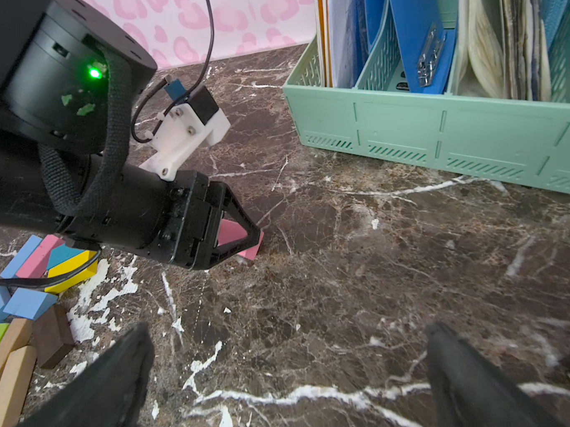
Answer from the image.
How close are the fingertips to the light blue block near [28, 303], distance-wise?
Roughly 41.7 centimetres
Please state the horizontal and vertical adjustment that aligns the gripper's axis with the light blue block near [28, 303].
32.2 centimetres left, then 19.3 centimetres down
